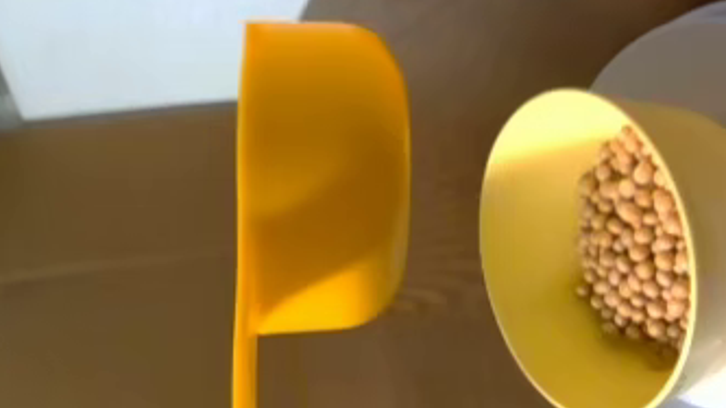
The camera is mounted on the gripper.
Of point <136, 217> and point <709, 173>, the more distant from the viewpoint is point <136, 217>.
Of point <437, 313> and point <709, 350>, the more distant from the viewpoint is point <437, 313>.
Of point <524, 94> and point <88, 33>, the more distant from the viewpoint is point <88, 33>.
In camera coordinates, point <391, 396> has a depth of 68 cm.
As the crow flies, point <391, 396> to point <136, 217> is 49 cm.
Measured point to point, point <709, 350> and point <524, 94> are 23 cm apart.
Between point <437, 313> and point <709, 173>, the distance is 36 cm.
